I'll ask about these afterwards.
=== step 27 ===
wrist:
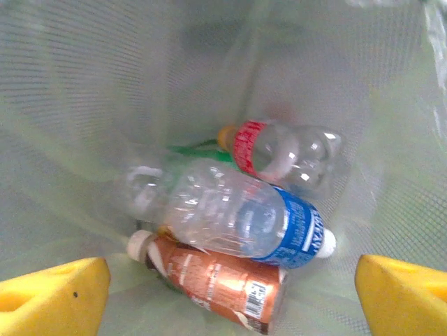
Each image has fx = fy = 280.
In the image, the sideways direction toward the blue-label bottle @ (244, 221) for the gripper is right.
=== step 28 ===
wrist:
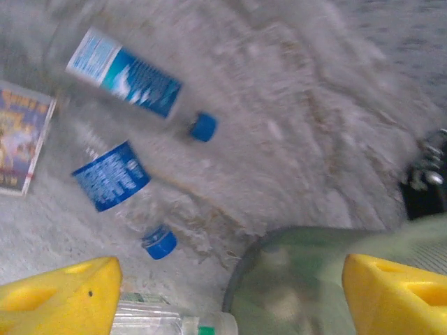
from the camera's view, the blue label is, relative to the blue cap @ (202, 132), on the left.
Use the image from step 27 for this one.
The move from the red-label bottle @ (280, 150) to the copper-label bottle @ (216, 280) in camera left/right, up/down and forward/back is 55 millimetres to the left, 112 millimetres down and 3 millimetres back.
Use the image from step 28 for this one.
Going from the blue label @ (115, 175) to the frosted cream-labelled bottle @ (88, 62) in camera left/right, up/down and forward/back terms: 22 millimetres to the left, 95 millimetres up and 2 millimetres back.
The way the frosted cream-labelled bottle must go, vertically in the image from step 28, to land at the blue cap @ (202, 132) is down.
